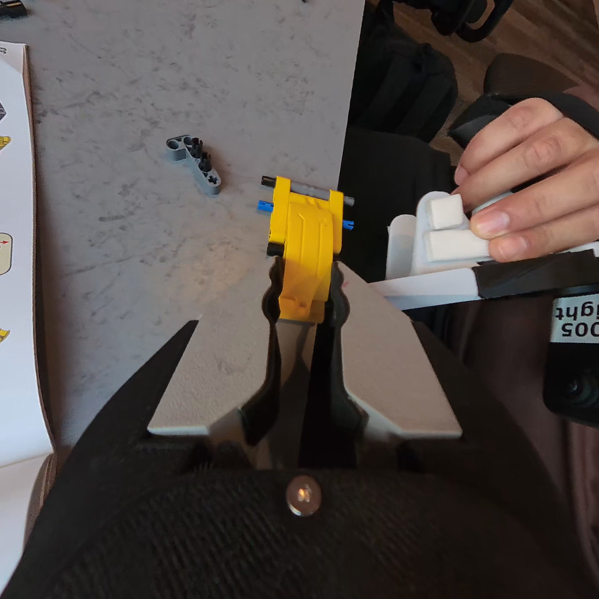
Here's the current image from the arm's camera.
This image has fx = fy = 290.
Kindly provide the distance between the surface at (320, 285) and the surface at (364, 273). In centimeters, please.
around 5 centimeters
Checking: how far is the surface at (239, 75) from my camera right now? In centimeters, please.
around 18 centimeters
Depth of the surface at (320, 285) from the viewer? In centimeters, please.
around 14 centimeters
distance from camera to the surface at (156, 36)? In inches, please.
around 6 inches
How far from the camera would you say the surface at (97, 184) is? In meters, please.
around 0.14 meters
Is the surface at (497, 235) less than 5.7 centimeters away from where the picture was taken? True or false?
false
